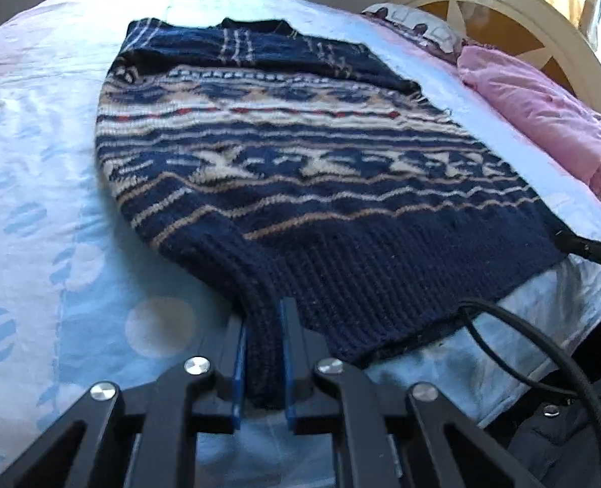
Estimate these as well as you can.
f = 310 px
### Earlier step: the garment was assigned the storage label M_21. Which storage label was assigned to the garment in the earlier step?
The garment was assigned the storage label M_21.

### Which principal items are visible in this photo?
Sweater, bed, pink fabric, gripper, black cable

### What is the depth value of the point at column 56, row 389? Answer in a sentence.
It's about 8.3 centimetres away.

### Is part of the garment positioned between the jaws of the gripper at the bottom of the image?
Yes, its lower edge is.

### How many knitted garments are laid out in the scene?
One

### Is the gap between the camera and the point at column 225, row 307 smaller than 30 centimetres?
Yes

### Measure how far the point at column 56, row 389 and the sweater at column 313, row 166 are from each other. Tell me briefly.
Straight line: 19.5 centimetres.

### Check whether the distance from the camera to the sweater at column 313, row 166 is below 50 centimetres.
Yes

